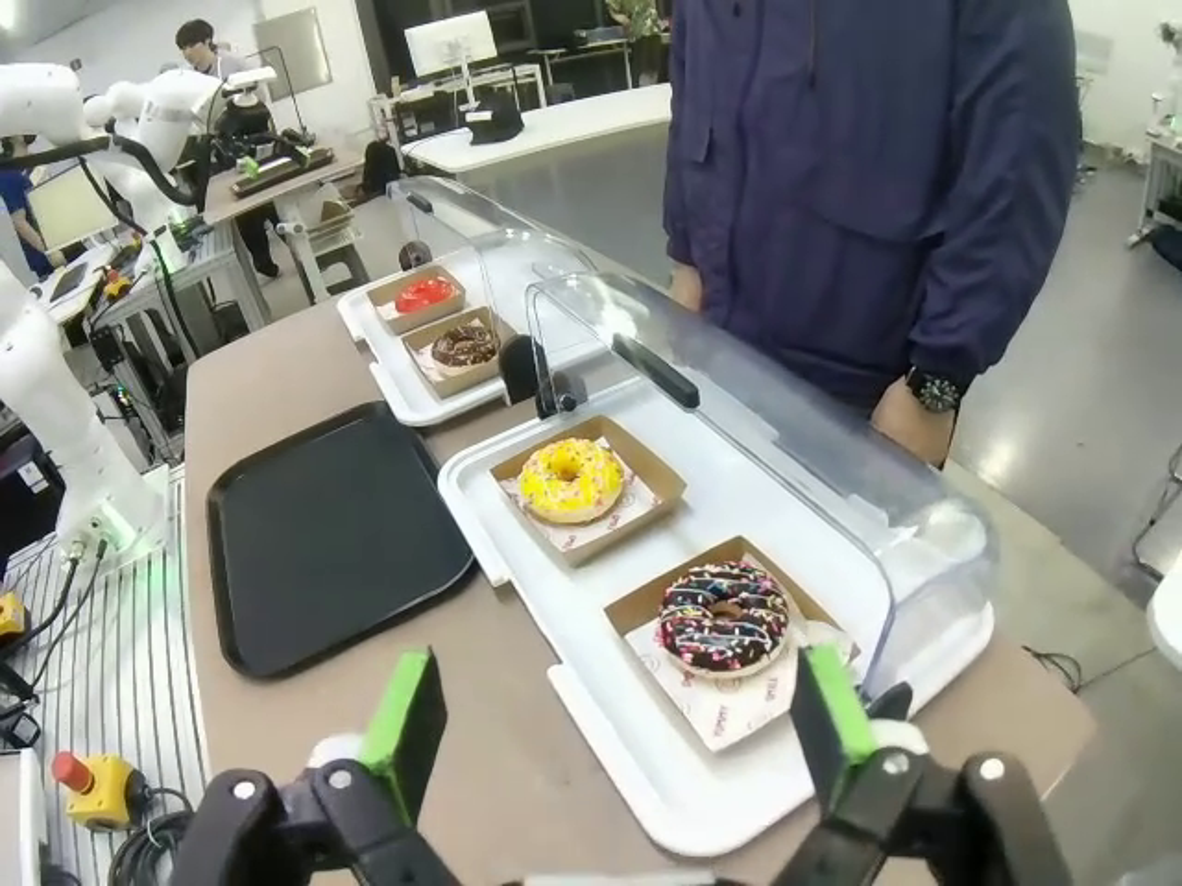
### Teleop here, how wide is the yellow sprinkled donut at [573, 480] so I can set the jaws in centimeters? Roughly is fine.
9

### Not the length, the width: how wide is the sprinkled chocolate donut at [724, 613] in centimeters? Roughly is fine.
9

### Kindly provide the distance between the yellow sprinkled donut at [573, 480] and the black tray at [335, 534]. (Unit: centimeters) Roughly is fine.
25

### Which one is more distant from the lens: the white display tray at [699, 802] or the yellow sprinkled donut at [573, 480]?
yellow sprinkled donut

